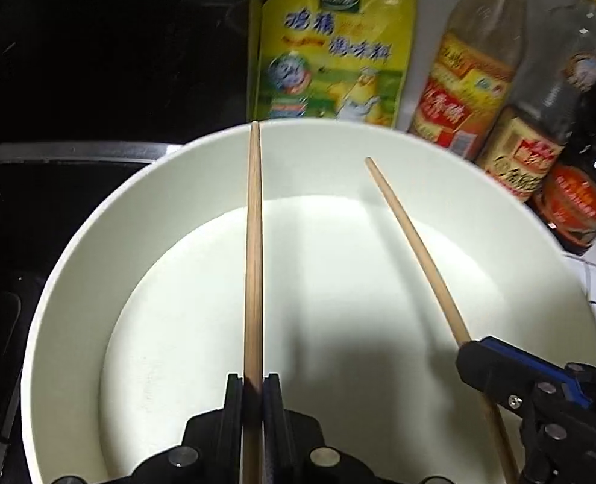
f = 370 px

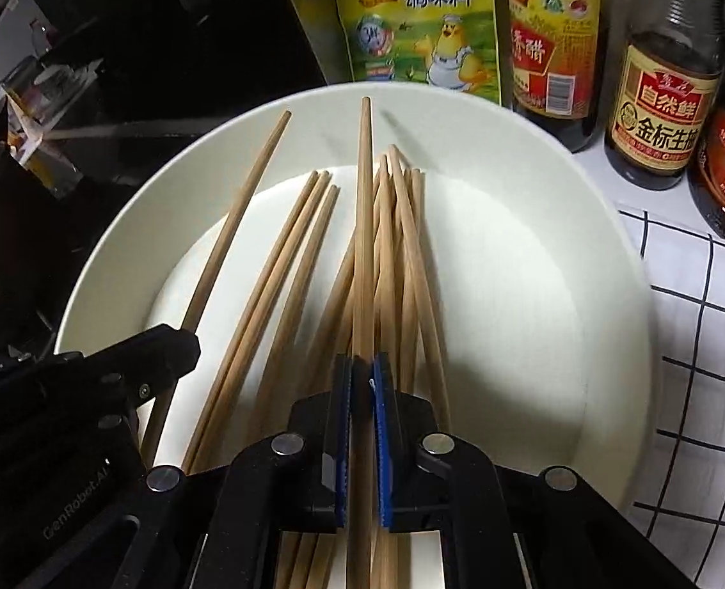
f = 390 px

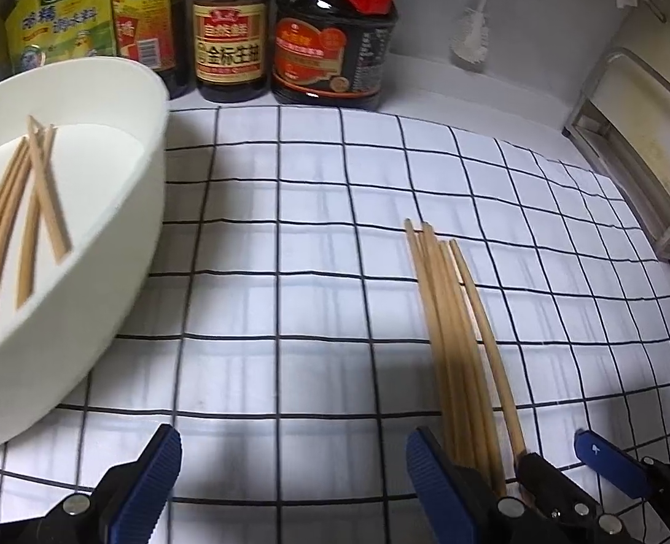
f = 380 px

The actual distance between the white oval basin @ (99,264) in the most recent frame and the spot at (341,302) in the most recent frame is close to 122 millimeters.
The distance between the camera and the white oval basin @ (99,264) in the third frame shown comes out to 110 millimeters.
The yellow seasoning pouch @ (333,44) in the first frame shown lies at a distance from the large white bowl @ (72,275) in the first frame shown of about 259 millimeters.
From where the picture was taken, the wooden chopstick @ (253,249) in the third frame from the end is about 148 millimeters away.
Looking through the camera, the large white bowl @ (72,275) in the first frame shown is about 140 millimeters away.
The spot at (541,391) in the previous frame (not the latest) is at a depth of 159 millimeters.
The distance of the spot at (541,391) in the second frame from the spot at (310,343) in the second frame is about 114 millimeters.
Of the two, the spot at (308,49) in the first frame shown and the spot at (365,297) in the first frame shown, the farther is the spot at (308,49) in the first frame shown.
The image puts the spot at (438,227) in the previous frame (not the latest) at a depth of 210 millimeters.
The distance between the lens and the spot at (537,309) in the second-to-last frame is 175 millimeters.
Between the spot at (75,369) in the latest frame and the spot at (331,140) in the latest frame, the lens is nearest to the spot at (75,369) in the latest frame.
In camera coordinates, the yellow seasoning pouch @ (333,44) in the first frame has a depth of 276 millimeters.
